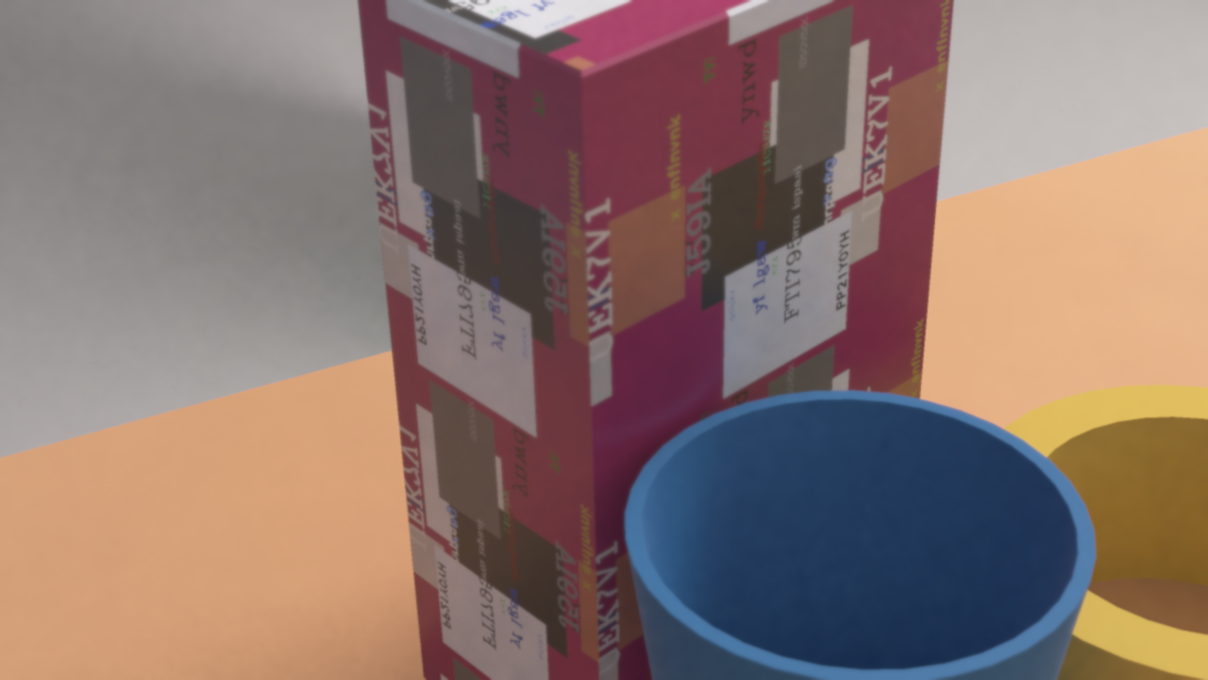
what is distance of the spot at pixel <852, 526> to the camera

Close to 378 millimeters.

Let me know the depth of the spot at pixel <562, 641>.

Roughly 381 millimeters from the viewpoint.

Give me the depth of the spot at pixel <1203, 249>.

Looks like 593 millimeters.

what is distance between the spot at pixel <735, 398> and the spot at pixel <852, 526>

My estimate is 36 millimeters.

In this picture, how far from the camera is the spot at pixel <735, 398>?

About 370 millimeters.

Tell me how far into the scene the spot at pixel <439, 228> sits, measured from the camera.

Estimated at 355 millimeters.

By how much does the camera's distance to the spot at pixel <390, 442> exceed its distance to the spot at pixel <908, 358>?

105 millimeters more distance.

